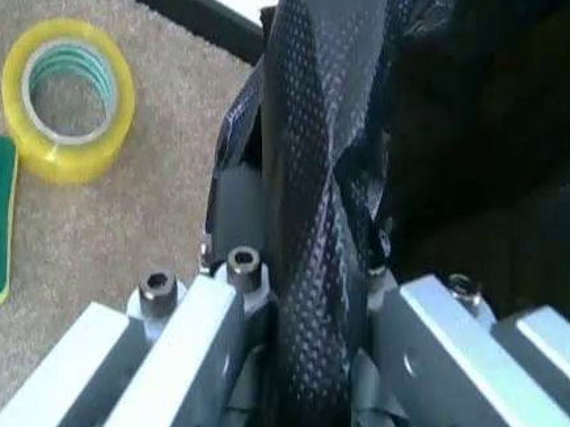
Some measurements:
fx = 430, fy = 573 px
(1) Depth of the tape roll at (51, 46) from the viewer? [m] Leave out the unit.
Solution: 0.416
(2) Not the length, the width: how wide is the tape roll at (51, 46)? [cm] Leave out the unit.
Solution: 11.8
